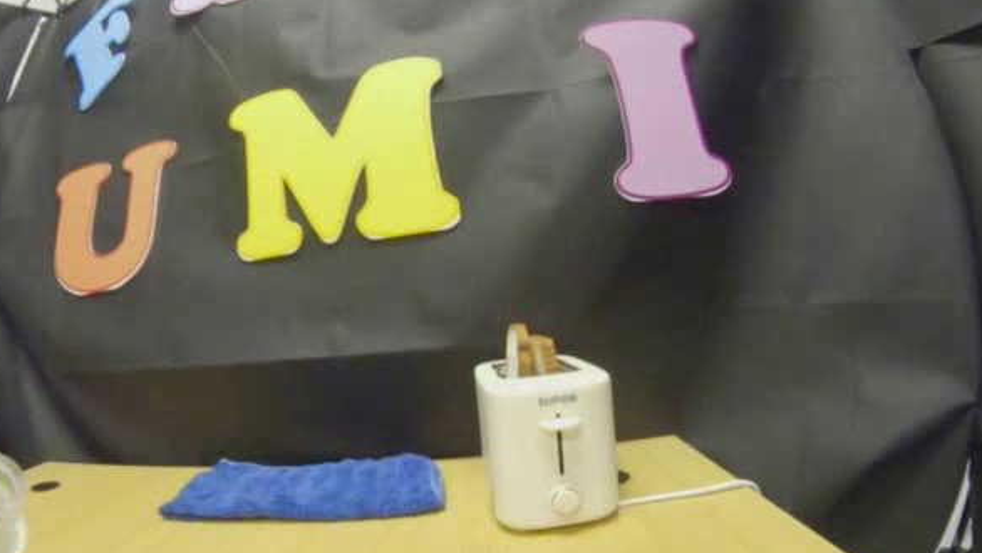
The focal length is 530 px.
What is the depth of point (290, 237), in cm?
74.9
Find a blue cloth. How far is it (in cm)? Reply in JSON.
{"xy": [379, 488], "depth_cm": 61.7}
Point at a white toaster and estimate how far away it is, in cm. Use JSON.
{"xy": [543, 413], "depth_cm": 47.4}
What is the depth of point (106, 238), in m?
0.796
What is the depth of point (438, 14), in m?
0.674
